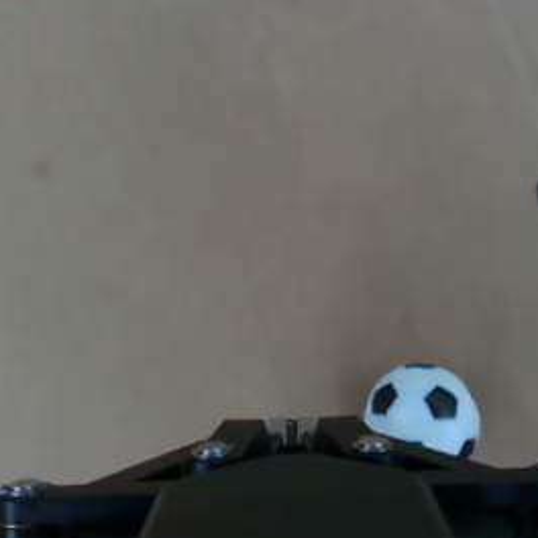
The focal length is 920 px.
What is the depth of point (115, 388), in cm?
30.9
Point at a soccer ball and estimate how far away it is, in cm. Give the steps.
Location: (420, 410)
Edge pixels: (374, 389), (479, 421)
Size in pixels = sqrt((479 - 374)**2 + (421 - 389)**2) = 110 px
True size ~ 3.3 cm
Depth = focal length * true size / size in pixels = 920 * 3.3 / 110 = 27.6 cm
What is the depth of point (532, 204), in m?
0.314
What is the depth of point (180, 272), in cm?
31.2
